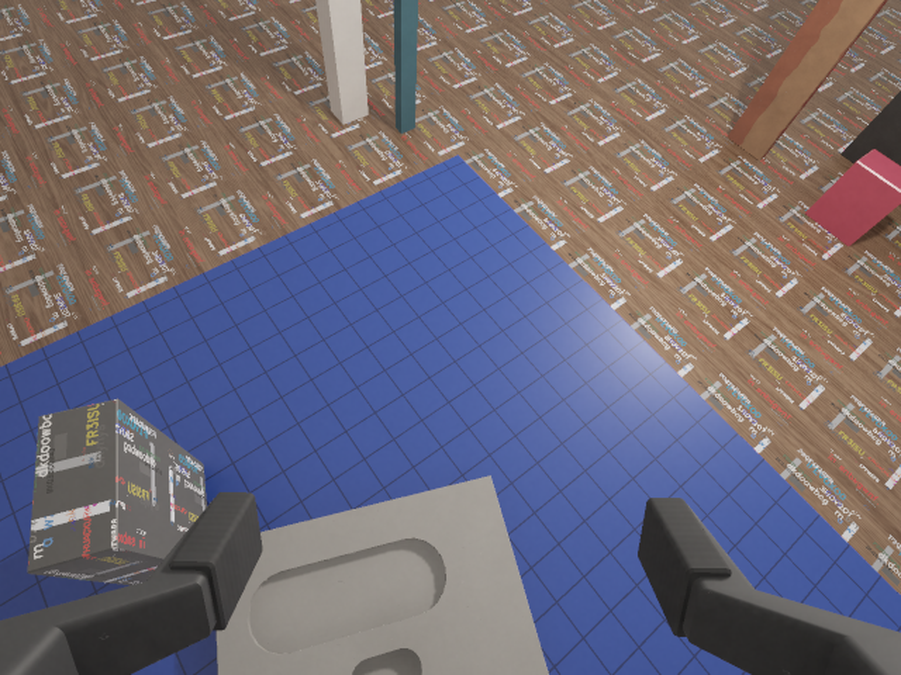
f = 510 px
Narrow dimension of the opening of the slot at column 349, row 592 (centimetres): 5.2 cm
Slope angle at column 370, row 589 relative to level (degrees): 0°
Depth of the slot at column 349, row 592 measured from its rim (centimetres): 0.6 cm
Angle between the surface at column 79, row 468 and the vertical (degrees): 90°
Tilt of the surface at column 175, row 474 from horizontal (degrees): 90°
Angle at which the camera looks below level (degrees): 61°
